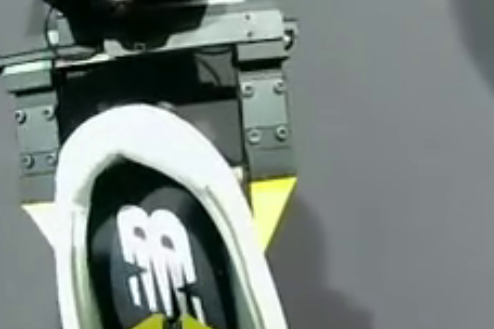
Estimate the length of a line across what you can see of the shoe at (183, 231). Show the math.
True size ≈ 6.9 cm
Endpoints: (53, 231), (254, 231)
Size in the image = 254 - 53 = 201 px
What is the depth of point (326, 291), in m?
0.233
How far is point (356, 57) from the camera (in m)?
0.268
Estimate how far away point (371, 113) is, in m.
0.259
